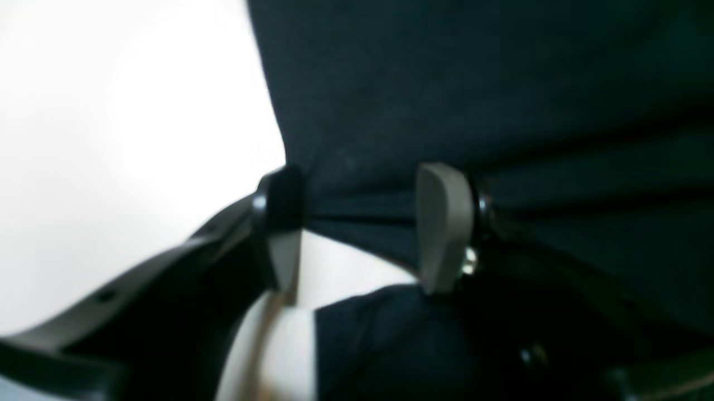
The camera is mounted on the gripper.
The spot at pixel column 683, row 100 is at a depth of 13.3 cm.
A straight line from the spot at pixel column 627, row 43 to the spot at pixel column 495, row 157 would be 9.3 cm long.
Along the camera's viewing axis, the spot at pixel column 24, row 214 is 10.8 cm out.
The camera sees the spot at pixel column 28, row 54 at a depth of 11.4 cm.
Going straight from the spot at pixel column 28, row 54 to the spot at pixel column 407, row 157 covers 15.2 cm.
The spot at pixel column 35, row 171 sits 10.9 cm from the camera.
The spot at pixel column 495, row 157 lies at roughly 12.1 cm from the camera.
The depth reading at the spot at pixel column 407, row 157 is 11.6 cm.
